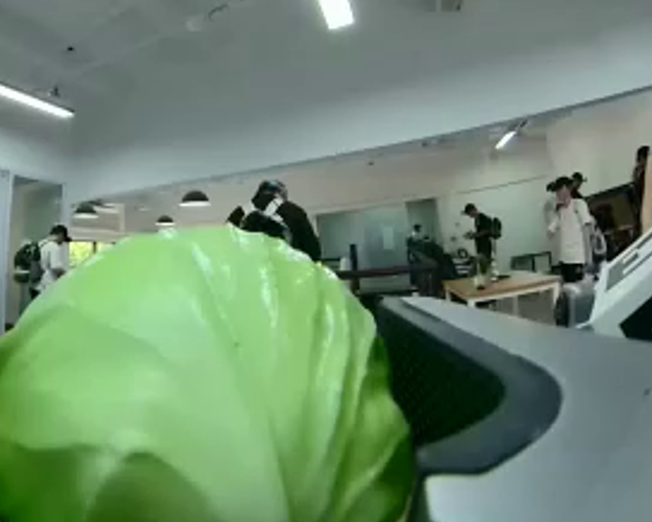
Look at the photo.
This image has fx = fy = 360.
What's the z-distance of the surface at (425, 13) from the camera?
The camera is 10.5 ft from the surface at (425, 13).

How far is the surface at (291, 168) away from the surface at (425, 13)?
Estimated: 6.9 ft.

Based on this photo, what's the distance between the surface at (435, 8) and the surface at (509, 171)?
Just about 11.3 ft.

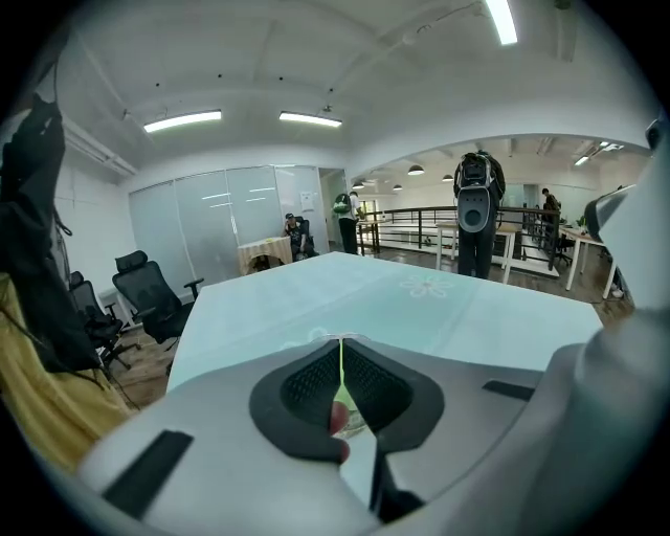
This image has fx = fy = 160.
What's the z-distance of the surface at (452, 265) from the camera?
The camera is 7.7 ft from the surface at (452, 265).

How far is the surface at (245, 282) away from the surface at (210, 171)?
Estimated: 10.5 ft.

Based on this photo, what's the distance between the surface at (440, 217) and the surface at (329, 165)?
Just about 9.8 ft.

